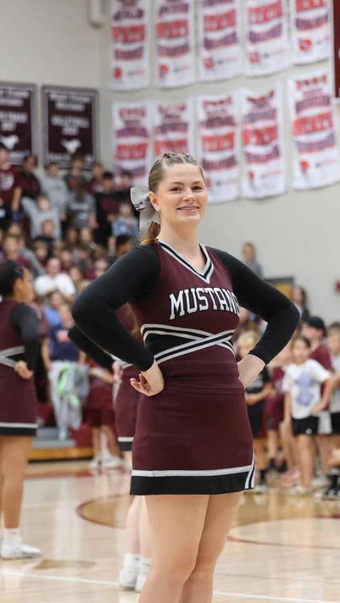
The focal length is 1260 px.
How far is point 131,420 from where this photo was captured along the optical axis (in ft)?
22.9

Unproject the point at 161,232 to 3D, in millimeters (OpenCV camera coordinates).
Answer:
(-28, -232, 4210)

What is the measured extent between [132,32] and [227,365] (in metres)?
19.0

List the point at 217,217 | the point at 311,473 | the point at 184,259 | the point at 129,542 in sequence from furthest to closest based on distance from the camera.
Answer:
the point at 217,217
the point at 311,473
the point at 129,542
the point at 184,259

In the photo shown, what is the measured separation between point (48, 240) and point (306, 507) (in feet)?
30.8

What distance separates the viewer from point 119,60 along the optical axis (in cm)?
2265

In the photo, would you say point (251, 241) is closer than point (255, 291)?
No

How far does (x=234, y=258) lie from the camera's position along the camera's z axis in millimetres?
4329

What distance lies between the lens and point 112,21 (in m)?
22.8

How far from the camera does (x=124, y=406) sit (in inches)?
276

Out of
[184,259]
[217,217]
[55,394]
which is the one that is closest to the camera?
[184,259]

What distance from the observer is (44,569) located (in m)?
7.82

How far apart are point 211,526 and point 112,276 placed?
2.82 feet

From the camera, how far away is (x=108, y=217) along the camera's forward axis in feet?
68.1

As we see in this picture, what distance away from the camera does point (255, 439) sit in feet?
43.3

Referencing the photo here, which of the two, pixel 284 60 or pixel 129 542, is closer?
pixel 129 542

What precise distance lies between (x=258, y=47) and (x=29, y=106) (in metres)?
4.55

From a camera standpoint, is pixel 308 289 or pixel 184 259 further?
pixel 308 289

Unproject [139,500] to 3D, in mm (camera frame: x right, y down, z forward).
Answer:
(-170, 1097, 6959)

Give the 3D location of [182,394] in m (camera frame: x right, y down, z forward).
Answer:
(0.04, 0.29, 3.98)

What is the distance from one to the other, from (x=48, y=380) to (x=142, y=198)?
13.4 meters

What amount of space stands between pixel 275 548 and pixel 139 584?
1.95m

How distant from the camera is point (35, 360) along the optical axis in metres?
8.15
